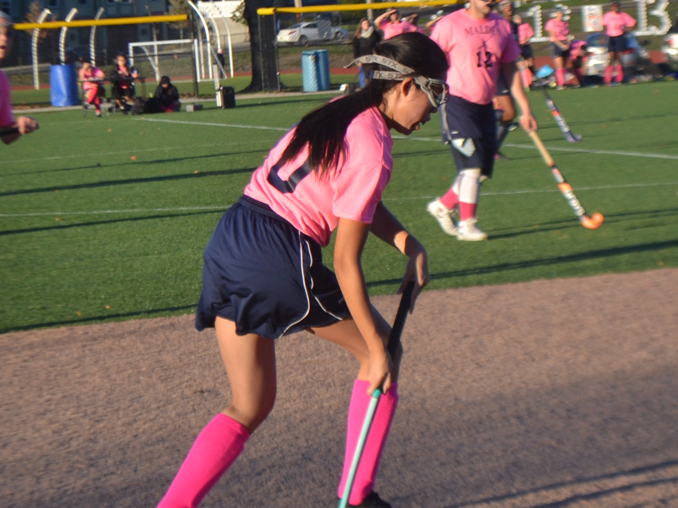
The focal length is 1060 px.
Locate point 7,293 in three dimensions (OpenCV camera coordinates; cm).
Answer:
(-253, 30, 813)

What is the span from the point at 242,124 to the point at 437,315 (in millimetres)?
16391

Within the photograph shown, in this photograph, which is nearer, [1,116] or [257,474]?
[257,474]

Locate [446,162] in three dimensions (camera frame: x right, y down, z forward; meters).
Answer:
(1.55, -1.32, 15.14)

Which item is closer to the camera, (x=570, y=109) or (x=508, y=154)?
(x=508, y=154)

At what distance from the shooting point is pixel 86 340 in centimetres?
664

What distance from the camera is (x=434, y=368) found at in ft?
18.9

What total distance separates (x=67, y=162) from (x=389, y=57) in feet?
48.3

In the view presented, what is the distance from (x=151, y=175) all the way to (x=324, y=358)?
9.58m

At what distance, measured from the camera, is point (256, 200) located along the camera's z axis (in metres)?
3.48

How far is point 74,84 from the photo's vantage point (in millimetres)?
32126

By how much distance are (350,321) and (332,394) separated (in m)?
1.86

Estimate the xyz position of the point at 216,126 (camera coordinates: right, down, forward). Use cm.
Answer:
(-261, -271, 2253)

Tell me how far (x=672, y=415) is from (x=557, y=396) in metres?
0.58

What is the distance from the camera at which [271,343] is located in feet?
11.7

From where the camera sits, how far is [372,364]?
3.42 meters

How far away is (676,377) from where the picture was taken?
5.41 meters

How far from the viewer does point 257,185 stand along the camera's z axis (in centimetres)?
351

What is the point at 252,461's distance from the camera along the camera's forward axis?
4.55m

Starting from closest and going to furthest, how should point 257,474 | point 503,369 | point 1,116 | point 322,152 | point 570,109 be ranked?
point 322,152 → point 257,474 → point 503,369 → point 1,116 → point 570,109

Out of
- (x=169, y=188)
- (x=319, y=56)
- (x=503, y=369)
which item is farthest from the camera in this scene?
(x=319, y=56)

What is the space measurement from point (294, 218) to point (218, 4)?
55.8 meters

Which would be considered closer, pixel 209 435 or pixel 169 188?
pixel 209 435
